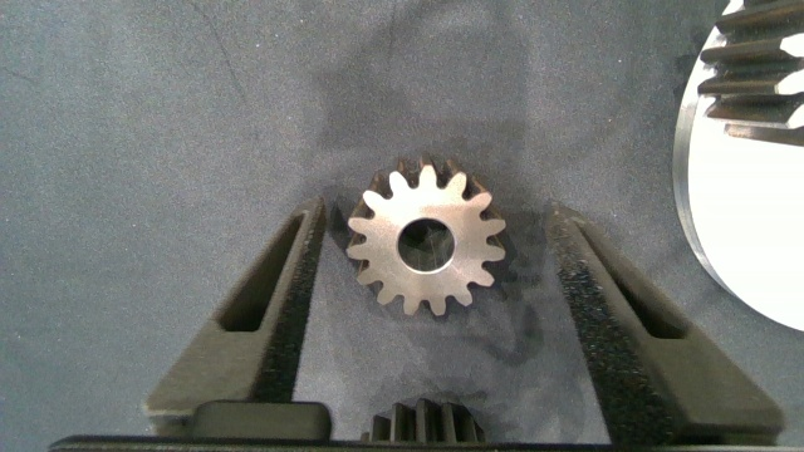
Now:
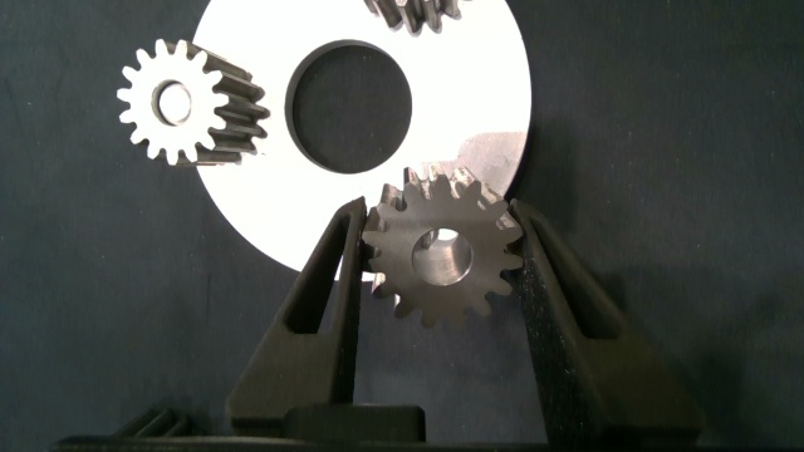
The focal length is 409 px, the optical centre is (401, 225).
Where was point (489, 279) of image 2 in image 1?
moved
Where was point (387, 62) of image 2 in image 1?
out of view
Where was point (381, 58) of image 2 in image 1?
out of view
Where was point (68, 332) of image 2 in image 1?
[324, 277]
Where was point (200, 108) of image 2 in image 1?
out of view
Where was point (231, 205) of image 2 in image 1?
[704, 196]
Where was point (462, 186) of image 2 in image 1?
moved
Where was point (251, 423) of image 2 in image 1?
on the gripper
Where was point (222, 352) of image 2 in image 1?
[544, 355]
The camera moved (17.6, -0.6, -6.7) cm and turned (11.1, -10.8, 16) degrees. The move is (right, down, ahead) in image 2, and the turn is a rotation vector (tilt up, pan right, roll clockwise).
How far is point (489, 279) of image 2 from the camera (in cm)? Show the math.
Same point in image 1: it moved, so can't triangulate
Depth by eye ≈ 10.6 cm
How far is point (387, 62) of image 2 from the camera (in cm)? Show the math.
Same point in image 1: out of view, so can't triangulate
Depth by eye ≈ 16.1 cm
